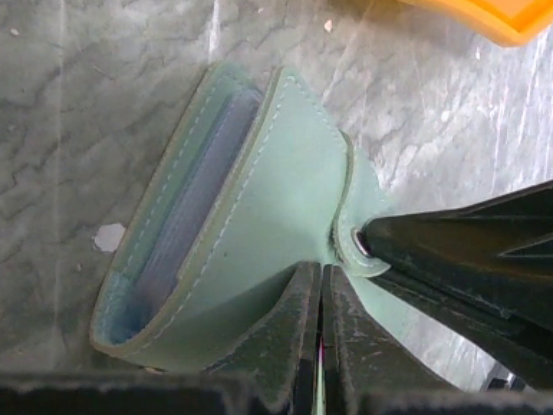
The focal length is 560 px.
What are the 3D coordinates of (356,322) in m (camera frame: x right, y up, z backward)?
(0.014, -0.020, -0.099)

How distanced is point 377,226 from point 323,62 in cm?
5.7

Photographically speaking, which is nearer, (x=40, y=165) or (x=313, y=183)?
(x=40, y=165)

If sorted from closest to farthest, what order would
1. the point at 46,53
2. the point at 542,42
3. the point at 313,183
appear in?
the point at 46,53
the point at 313,183
the point at 542,42

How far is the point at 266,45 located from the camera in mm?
158

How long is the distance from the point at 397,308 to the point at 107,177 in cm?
11.0

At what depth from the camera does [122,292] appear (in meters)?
0.13

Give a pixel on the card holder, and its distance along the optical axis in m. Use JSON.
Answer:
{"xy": [263, 210], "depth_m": 0.130}

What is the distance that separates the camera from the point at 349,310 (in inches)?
4.17

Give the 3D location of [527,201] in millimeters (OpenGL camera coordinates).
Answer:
(72, 2, -155)

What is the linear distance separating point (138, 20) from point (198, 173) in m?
0.04

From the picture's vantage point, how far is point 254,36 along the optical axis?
0.15 metres

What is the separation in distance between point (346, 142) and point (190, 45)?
5.1 cm

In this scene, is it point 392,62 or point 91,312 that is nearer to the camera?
point 91,312

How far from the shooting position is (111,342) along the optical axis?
0.12 metres

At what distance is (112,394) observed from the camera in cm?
3.4

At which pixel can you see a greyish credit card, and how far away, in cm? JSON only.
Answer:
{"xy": [196, 203], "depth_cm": 13.8}

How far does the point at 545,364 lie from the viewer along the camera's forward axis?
125 mm

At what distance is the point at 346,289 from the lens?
12.2cm
